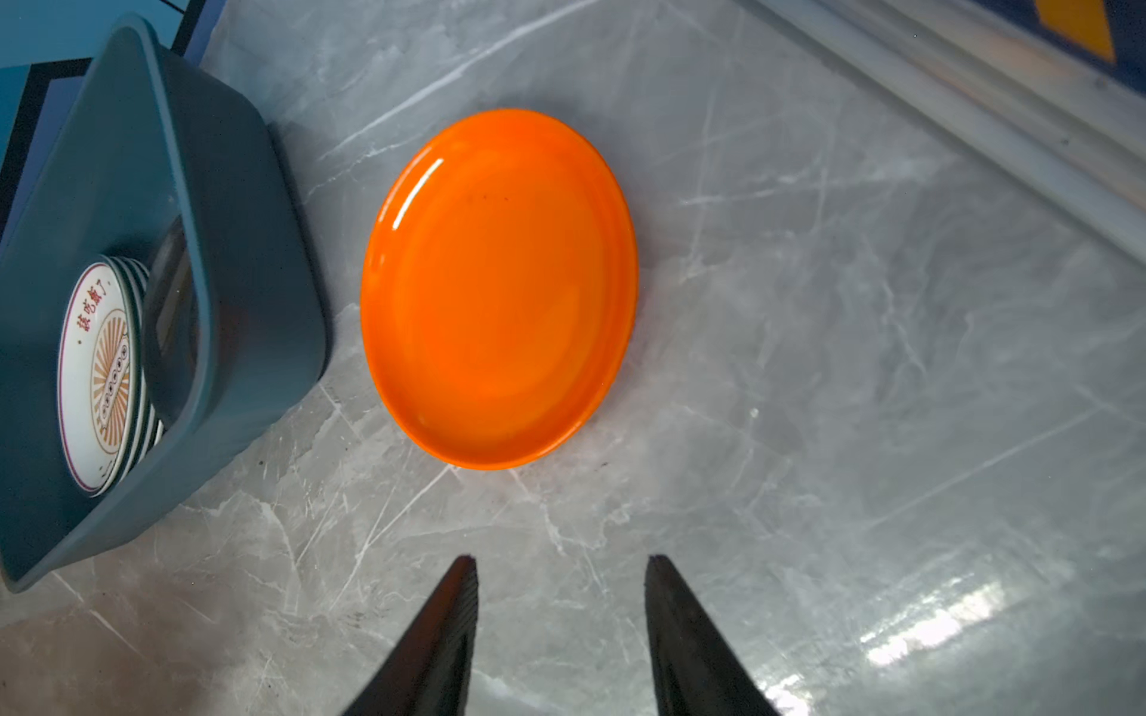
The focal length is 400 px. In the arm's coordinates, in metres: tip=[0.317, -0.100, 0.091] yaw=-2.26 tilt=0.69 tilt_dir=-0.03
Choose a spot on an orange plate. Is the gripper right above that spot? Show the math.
Orange plate: pixel (499, 272)
Where the gripper would land: (642, 489)
Error right in the picture ≈ -0.067 m
Error up in the picture ≈ 0.090 m
Picture right, in the arm's axes = (cos(yaw), sin(yaw)) = (cos(-2.26), sin(-2.26)) = (-0.636, -0.772)
Picture up, in the arm's axes = (-sin(yaw), cos(yaw)) = (0.772, -0.636)
Move = error right × picture right + error up × picture up = -0.067 × (-0.636, -0.772) + 0.090 × (0.772, -0.636) = (0.112, -0.006) m
New position = tip + move = (0.317, -0.100) + (0.112, -0.006) = (0.429, -0.106) m
Length of the move = √(0.112² + (-0.006)²) = 0.112 m
Lined up (within 0.02 m)? 0.112 ≥ 0.02, so no
